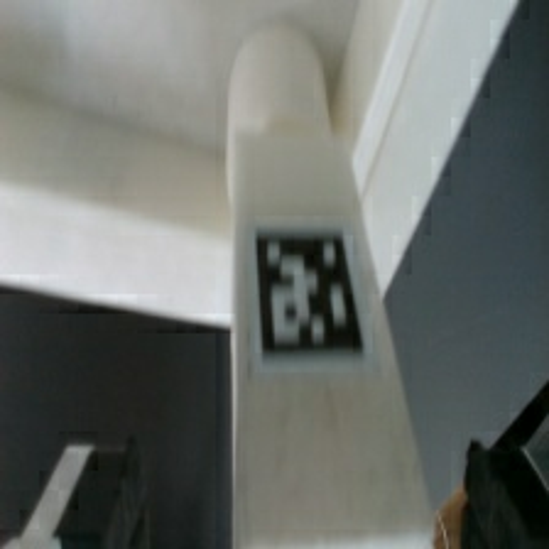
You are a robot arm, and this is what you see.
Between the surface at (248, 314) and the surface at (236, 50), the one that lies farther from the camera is the surface at (236, 50).
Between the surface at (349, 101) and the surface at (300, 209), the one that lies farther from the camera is the surface at (349, 101).
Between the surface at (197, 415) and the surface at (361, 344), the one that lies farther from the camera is the surface at (197, 415).
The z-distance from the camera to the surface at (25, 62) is 12.5 cm.
